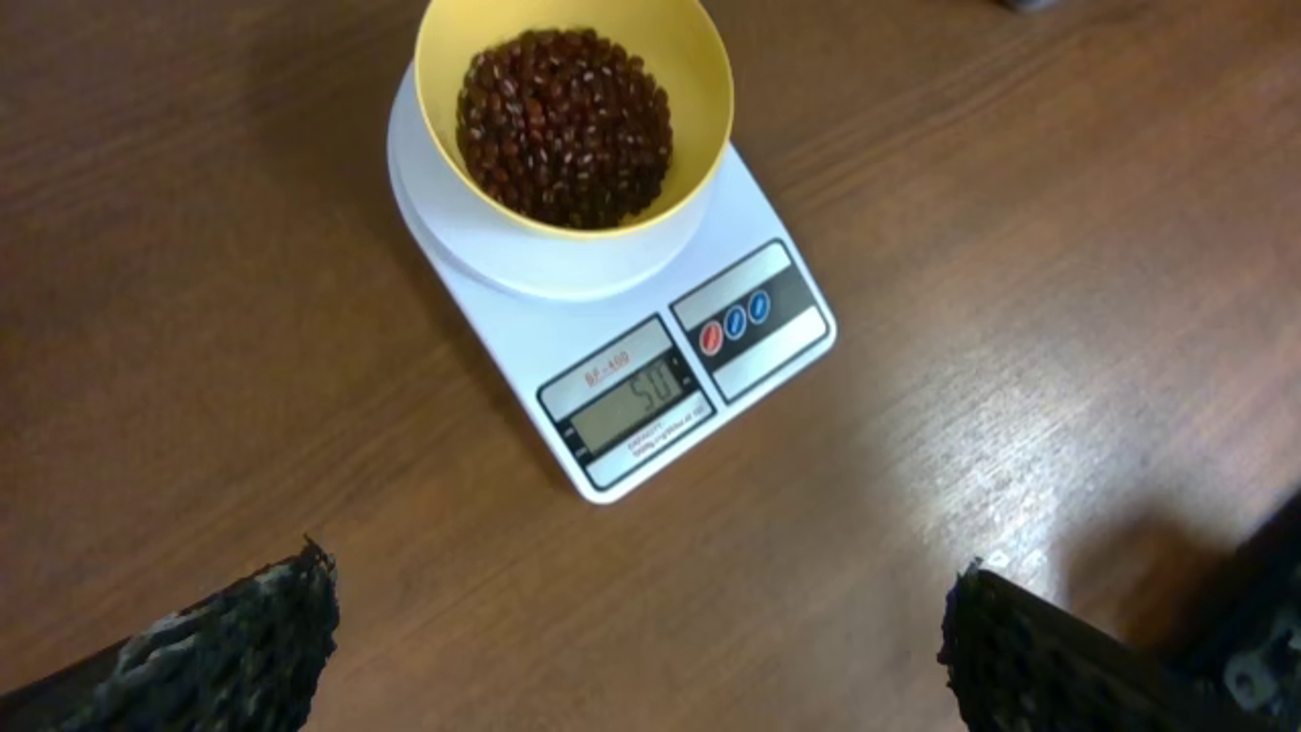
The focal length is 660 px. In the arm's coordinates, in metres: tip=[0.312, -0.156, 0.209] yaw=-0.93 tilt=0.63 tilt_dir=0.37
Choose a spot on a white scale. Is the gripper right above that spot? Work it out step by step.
White scale: pixel (647, 328)
Where the gripper would land: (558, 506)
Offset right in the image ≈ 0.037 m
Offset up in the image ≈ 0.082 m
Image right, in the arm's axes = (cos(yaw), sin(yaw)) = (cos(-0.93), sin(-0.93)) = (0.598, -0.802)
Image up, in the arm's axes = (-sin(yaw), cos(yaw)) = (0.802, 0.598)
Move = offset right × image right + offset up × image up = 0.037 × (0.598, -0.802) + 0.082 × (0.802, 0.598) = (0.088, 0.019) m
Target = tip + move = (0.312, -0.156) + (0.088, 0.019) = (0.400, -0.137) m
Distance to move = √(0.088² + 0.019²) = 0.090 m
Lined up (within 0.02 m)? 0.090 ≥ 0.02, so no
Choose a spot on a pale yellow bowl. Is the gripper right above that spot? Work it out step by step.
Pale yellow bowl: pixel (684, 37)
Where the gripper would land: (558, 506)
Offset right in the image ≈ 0.041 m
Offset up in the image ≈ 0.195 m
Image right, in the arm's axes = (cos(yaw), sin(yaw)) = (cos(-0.93), sin(-0.93)) = (0.598, -0.802)
Image up, in the arm's axes = (-sin(yaw), cos(yaw)) = (0.802, 0.598)
Move = offset right × image right + offset up × image up = 0.041 × (0.598, -0.802) + 0.195 × (0.802, 0.598) = (0.181, 0.084) m
Target = tip + move = (0.312, -0.156) + (0.181, 0.084) = (0.493, -0.072) m
Distance to move = √(0.181² + 0.084²) = 0.200 m
Lined up (within 0.02 m)? 0.200 ≥ 0.02, so no
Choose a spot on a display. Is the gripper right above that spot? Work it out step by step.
Display: pixel (647, 393)
Where the gripper would land: (558, 506)
Offset right in the image ≈ 0.037 m
Offset up in the image ≈ 0.052 m
Image right, in the arm's axes = (cos(yaw), sin(yaw)) = (cos(-0.93), sin(-0.93)) = (0.598, -0.802)
Image up, in the arm's axes = (-sin(yaw), cos(yaw)) = (0.802, 0.598)
Move = offset right × image right + offset up × image up = 0.037 × (0.598, -0.802) + 0.052 × (0.802, 0.598) = (0.064, 0.001) m
Target = tip + move = (0.312, -0.156) + (0.064, 0.001) = (0.376, -0.155) m
Distance to move = √(0.064² + 0.001²) = 0.064 m
Lined up (within 0.02 m)? 0.064 ≥ 0.02, so no
